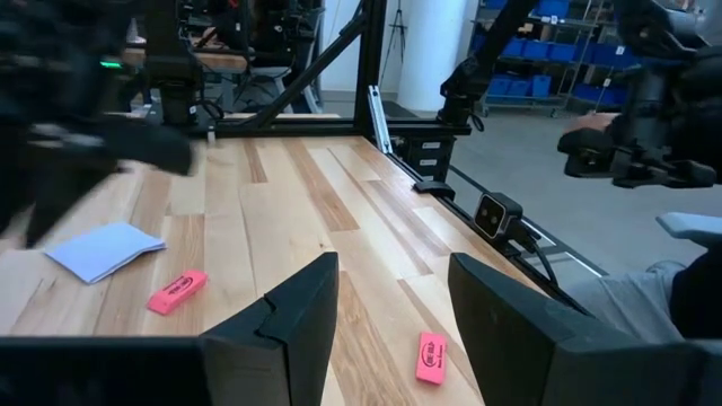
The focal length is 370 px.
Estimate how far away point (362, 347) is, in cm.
28.2
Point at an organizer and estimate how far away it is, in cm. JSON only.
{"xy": [537, 46], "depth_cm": 400.8}
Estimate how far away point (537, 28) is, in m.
3.980
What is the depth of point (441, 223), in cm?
48.0
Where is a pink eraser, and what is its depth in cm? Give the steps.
Location: (184, 287)
Endpoints: (152, 310), (202, 271)
Size in pixels = sqrt((202 - 152)^2 + (310 - 271)^2) = 63 px
Real size: about 5.1 cm
Depth = focal length * real size / size in pixels = 370 * 5.1 / 63 = 30.0 cm
